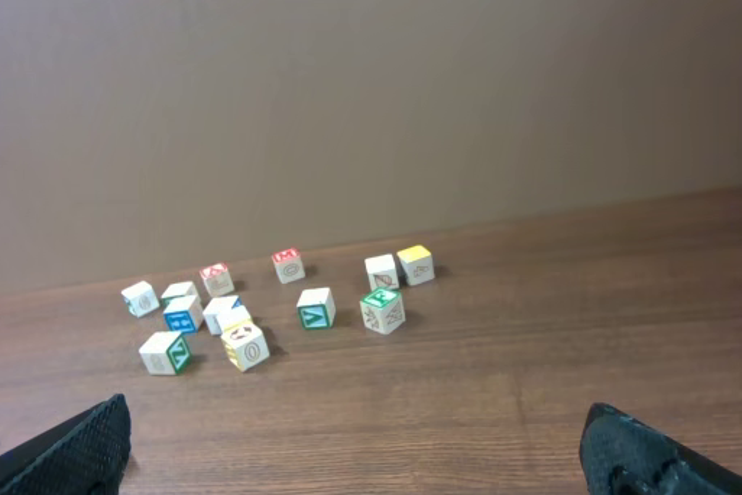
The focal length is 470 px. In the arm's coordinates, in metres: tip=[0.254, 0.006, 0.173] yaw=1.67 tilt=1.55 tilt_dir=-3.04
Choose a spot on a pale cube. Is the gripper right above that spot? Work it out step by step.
Pale cube: pixel (317, 300)
Going straight down, the gripper lands: below the picture
Error right in the picture ≈ -0.071 m
Error up in the picture ≈ 0.329 m
Picture right, in the arm's axes = (cos(yaw), sin(yaw)) = (cos(1.67), sin(1.67)) = (-0.099, 0.995)
Picture up, in the arm's axes = (-sin(yaw), cos(yaw)) = (-0.995, -0.099)
Move = error right × picture right + error up × picture up = -0.071 × (-0.099, 0.995) + 0.329 × (-0.995, -0.099) = (-0.320, -0.103) m
New position = tip + move = (0.254, 0.006) + (-0.320, -0.103) = (-0.066, -0.097) m
Length of the move = √((-0.320)² + (-0.103)²) = 0.336 m
Lined up (within 0.02 m)? 0.336 ≥ 0.02, so no
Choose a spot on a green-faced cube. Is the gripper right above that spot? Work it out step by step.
Green-faced cube: pixel (165, 353)
Going straight down, the gripper lands: below the picture
Error right in the picture ≈ -0.212 m
Error up in the picture ≈ 0.280 m
Picture right, in the arm's axes = (cos(yaw), sin(yaw)) = (cos(1.67), sin(1.67)) = (-0.099, 0.995)
Picture up, in the arm's axes = (-sin(yaw), cos(yaw)) = (-0.995, -0.099)
Move = error right × picture right + error up × picture up = -0.212 × (-0.099, 0.995) + 0.280 × (-0.995, -0.099) = (-0.258, -0.239) m
New position = tip + move = (0.254, 0.006) + (-0.258, -0.239) = (-0.004, -0.233) m
Length of the move = √((-0.258)² + (-0.239)²) = 0.352 m
Lined up (within 0.02 m)? 0.352 ≥ 0.02, so no
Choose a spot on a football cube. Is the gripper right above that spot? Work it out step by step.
Football cube: pixel (181, 313)
Going straight down, the gripper lands: below the picture
Error right in the picture ≈ -0.224 m
Error up in the picture ≈ 0.354 m
Picture right, in the arm's axes = (cos(yaw), sin(yaw)) = (cos(1.67), sin(1.67)) = (-0.099, 0.995)
Picture up, in the arm's axes = (-sin(yaw), cos(yaw)) = (-0.995, -0.099)
Move = error right × picture right + error up × picture up = -0.224 × (-0.099, 0.995) + 0.354 × (-0.995, -0.099) = (-0.330, -0.258) m
New position = tip + move = (0.254, 0.006) + (-0.330, -0.258) = (-0.076, -0.252) m
Length of the move = √((-0.330)² + (-0.258)²) = 0.419 m
Lined up (within 0.02 m)? 0.419 ≥ 0.02, so no
